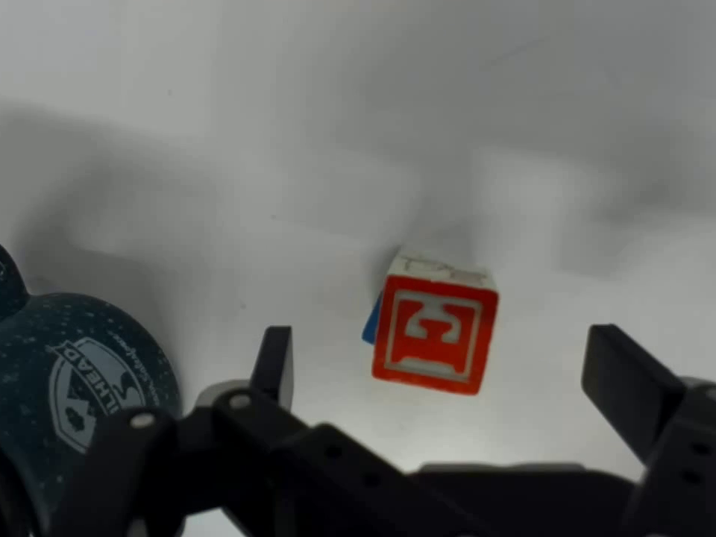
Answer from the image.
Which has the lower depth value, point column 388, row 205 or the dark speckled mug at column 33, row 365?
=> dark speckled mug at column 33, row 365
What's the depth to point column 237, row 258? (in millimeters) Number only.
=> 215
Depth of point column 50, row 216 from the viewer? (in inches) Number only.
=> 8.8
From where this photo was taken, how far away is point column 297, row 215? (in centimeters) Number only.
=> 20.7
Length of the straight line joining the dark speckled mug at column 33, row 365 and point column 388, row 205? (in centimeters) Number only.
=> 12.9
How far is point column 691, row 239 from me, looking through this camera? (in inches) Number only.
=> 7.4
